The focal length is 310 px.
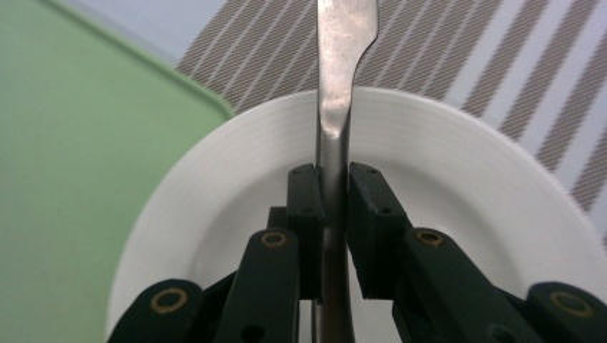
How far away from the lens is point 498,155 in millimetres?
134

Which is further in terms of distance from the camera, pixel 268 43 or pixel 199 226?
pixel 268 43

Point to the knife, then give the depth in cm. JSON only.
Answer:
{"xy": [337, 86], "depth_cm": 9.4}

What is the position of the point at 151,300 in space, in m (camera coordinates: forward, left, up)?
(0.056, 0.027, -0.023)

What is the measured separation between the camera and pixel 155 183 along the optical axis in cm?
18.6

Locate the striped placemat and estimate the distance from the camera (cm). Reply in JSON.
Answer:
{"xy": [458, 49], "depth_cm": 18.1}

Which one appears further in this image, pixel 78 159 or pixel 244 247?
pixel 78 159

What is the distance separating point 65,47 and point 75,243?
133 millimetres

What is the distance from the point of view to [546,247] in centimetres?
12.8

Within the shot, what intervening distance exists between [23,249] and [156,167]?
9.4 centimetres

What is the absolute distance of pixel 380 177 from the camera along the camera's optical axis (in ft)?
0.30

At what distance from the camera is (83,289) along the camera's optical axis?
0.18 m

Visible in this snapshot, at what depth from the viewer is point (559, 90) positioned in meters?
0.17

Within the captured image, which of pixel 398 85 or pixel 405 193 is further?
pixel 398 85

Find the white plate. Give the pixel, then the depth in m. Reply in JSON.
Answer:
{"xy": [458, 177], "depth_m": 0.139}

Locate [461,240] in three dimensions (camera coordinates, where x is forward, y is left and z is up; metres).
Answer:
(0.146, -0.075, -0.033)

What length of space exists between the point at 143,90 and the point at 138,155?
0.139 feet

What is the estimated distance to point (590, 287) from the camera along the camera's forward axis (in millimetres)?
124

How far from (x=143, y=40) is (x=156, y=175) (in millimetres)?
95

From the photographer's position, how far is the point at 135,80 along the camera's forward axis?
7.87 inches
